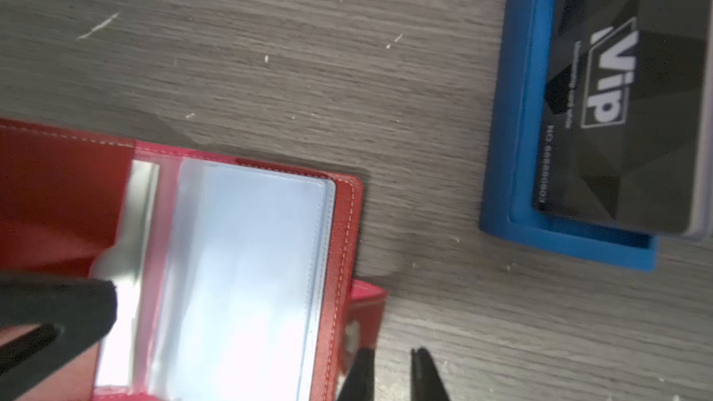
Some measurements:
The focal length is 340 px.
Should a person facing the camera turn left to look at the credit cards @ (635, 84)? Answer: Yes.
If a crop mistakenly cut the credit cards @ (635, 84) out of the photo, which half was removed, left or right? Answer: Right.
To slide the blue rack @ (511, 137) toward the centre of the photo, which side of it should you push on, left or right? Answer: Right.
